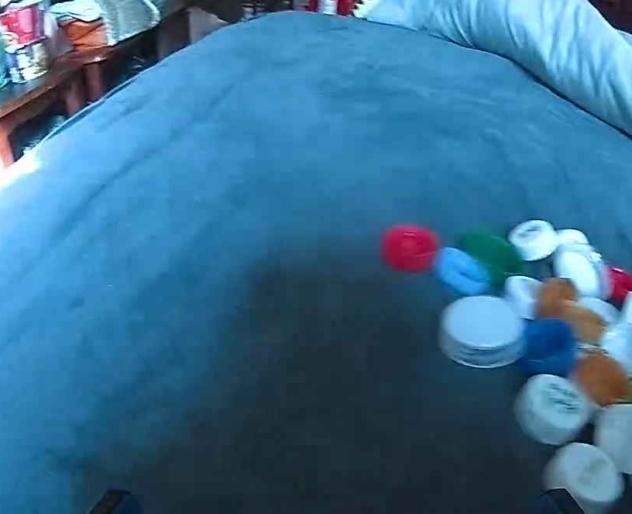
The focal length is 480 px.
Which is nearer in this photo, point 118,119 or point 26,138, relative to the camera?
point 118,119

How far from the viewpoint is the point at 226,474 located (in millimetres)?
152

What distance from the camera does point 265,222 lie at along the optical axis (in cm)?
29.1

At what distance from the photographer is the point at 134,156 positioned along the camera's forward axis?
1.181 ft

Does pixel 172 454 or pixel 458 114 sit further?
pixel 458 114

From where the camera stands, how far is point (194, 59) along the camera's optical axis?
630mm

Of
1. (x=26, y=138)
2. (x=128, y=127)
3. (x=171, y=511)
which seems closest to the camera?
(x=171, y=511)

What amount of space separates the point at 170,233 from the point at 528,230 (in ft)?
0.746

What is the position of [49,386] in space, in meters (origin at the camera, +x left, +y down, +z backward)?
(0.116, 0.050, -0.177)

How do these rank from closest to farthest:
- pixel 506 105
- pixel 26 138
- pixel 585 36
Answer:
1. pixel 506 105
2. pixel 585 36
3. pixel 26 138

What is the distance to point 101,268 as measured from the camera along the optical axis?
9.63 inches

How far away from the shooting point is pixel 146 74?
1.831 ft

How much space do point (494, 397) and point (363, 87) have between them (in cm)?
45.7

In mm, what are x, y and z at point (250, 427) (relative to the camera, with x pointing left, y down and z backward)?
(25, 64, -170)

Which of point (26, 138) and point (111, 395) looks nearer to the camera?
point (111, 395)

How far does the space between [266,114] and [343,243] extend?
0.228m

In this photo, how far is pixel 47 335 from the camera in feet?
0.664

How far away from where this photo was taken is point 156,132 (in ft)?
1.312

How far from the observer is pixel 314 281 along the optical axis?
0.247 m

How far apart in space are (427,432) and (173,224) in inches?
7.58

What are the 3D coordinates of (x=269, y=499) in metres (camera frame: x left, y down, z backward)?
(0.017, 0.081, -0.145)

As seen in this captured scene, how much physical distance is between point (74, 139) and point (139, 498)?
0.357 m

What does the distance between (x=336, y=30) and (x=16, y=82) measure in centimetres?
80.6
